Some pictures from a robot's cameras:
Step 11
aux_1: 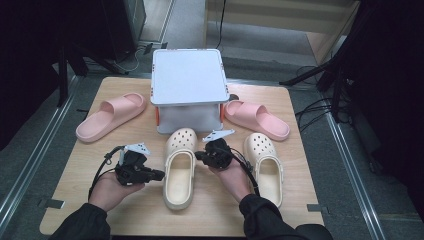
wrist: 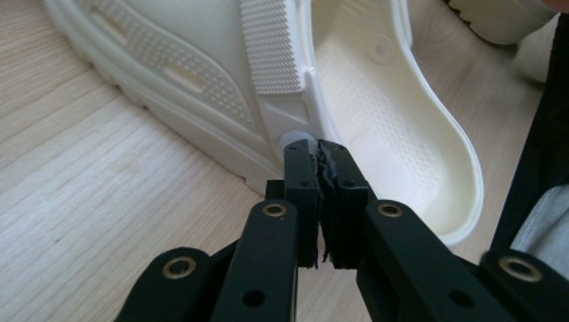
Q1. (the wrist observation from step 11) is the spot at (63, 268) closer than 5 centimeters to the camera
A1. No

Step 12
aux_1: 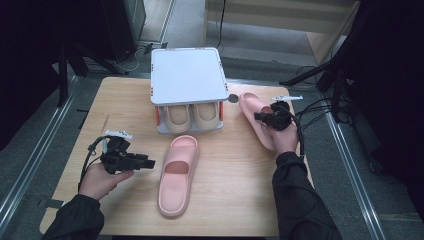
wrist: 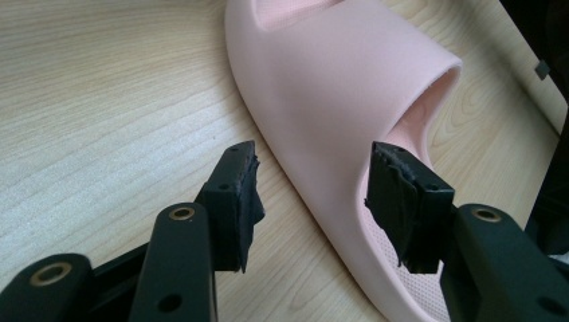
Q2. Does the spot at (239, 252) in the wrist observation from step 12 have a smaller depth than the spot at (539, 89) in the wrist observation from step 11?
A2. Yes

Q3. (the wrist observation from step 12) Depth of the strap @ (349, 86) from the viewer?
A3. 13.8 centimeters

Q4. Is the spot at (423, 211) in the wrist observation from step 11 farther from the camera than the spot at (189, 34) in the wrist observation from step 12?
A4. No

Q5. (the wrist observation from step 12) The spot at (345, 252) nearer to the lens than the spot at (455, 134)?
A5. Yes

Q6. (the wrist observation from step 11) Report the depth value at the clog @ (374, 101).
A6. 17.2 centimeters

